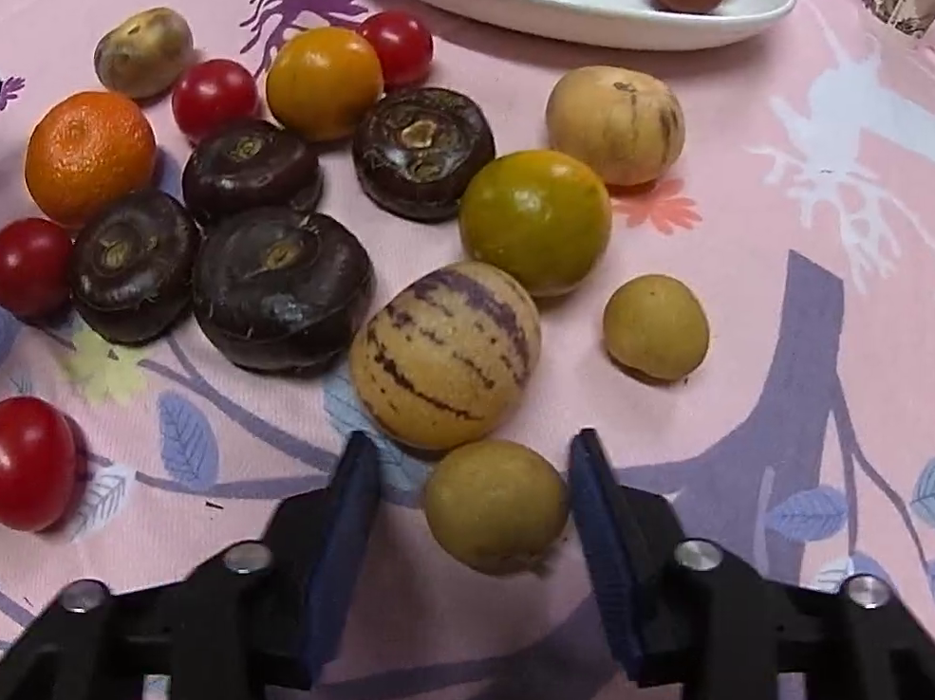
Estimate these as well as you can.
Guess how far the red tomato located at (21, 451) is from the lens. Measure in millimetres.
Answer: 97
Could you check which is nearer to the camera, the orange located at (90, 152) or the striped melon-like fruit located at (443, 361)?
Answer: striped melon-like fruit
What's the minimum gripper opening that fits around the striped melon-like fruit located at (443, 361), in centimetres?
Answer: 4.0
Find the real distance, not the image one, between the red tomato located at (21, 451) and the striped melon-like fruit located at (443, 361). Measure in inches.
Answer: 3.9
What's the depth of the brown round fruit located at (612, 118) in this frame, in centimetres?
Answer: 16.6
